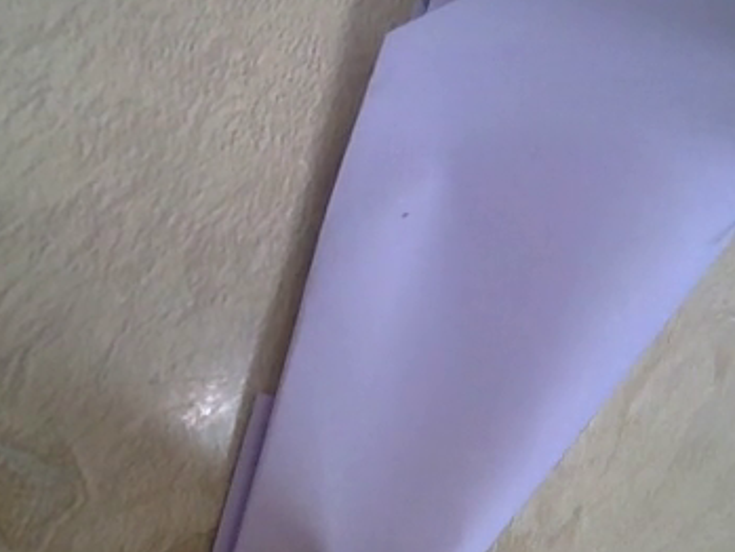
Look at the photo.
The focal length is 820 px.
Determine whether the paper seen at (559, 230) is positioned at a distance of less than 40 millimetres from the camera. Write 1 for yes and 0 for no. Answer: 0
Can you measure the spot at (20, 314) to the paper seen at (559, 230)? Report lengths in mm. Answer: 56 millimetres
For this image, is the camera closer to the spot at (302, 247) or not, when compared with the spot at (624, 500)? Write 1 for yes and 0 for no. Answer: 1
The spot at (13, 207) or the spot at (338, 314): which one is nearer the camera? Answer: The spot at (13, 207)
